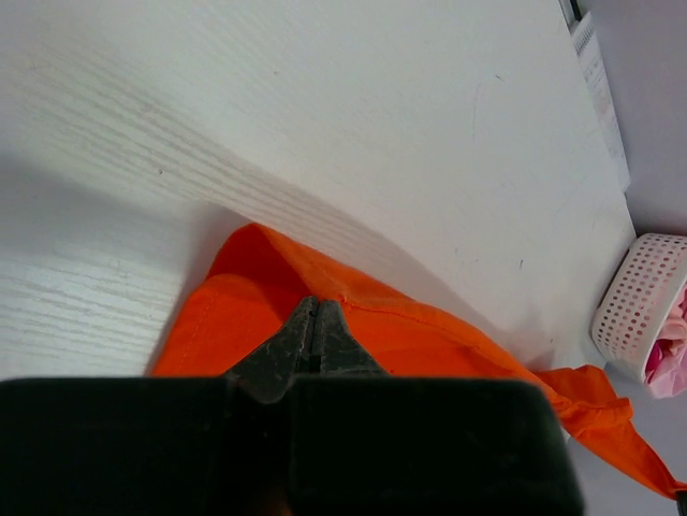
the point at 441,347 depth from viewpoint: 33.9 centimetres.
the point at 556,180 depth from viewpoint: 41.6 centimetres.
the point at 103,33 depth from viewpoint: 14.7 centimetres.
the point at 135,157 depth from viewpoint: 16.6 centimetres.
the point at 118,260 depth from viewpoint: 17.5 centimetres.
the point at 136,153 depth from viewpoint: 16.6 centimetres.
